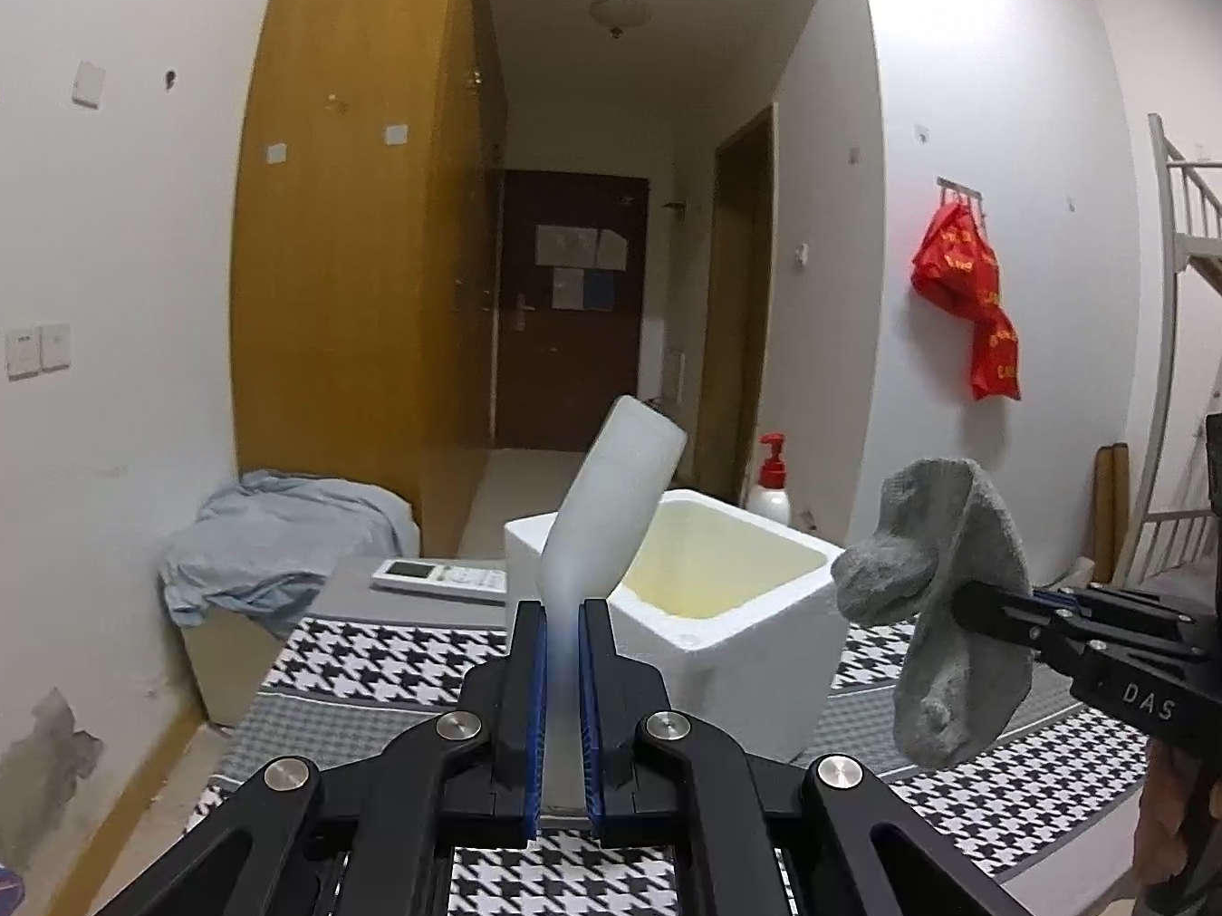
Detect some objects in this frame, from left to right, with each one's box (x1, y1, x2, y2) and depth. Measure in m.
- gray cloth: [160, 470, 419, 638], 1.193 m
- white remote control: [370, 558, 506, 603], 0.597 m
- brown door: [496, 170, 649, 451], 3.797 m
- white foam box: [505, 490, 849, 761], 0.261 m
- white paper sheet: [536, 225, 599, 268], 3.786 m
- white paper sheet: [552, 267, 584, 311], 3.881 m
- white paper sheet: [594, 229, 628, 271], 3.809 m
- brown door: [692, 110, 773, 502], 2.891 m
- gray cloth: [832, 459, 1033, 769], 0.186 m
- red plastic bag: [911, 198, 1021, 400], 1.189 m

